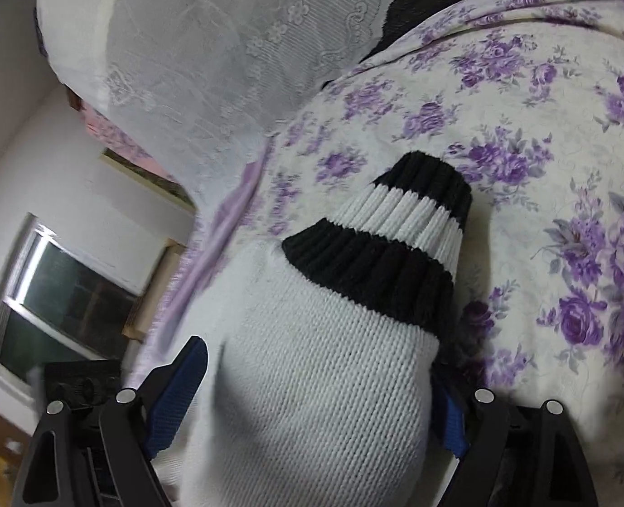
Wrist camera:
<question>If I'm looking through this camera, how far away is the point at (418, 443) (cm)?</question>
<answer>Somewhere near 6.7 cm.</answer>
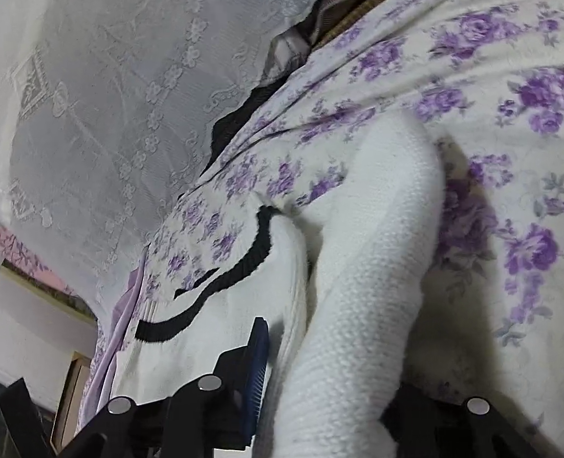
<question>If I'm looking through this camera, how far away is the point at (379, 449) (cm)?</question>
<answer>Somewhere near 5.5 cm.</answer>
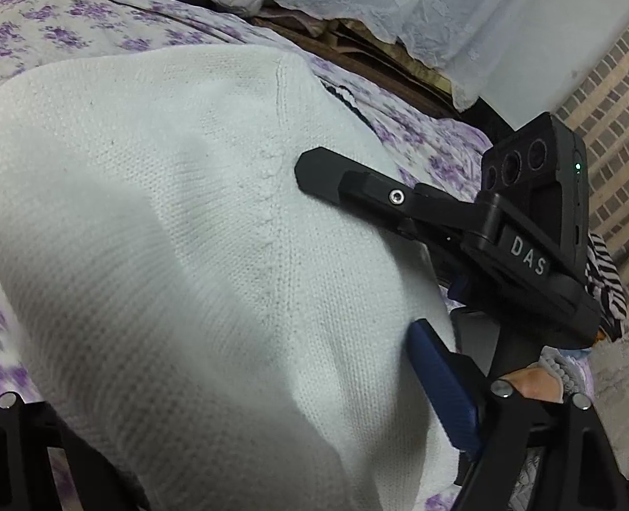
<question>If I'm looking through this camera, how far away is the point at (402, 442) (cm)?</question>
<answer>Somewhere near 10.2 cm.</answer>
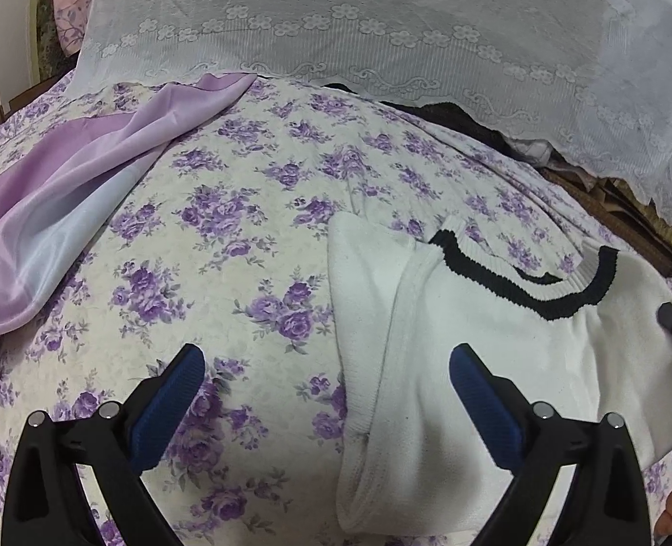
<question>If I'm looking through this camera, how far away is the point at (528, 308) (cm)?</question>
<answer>Somewhere near 23.5 cm.</answer>
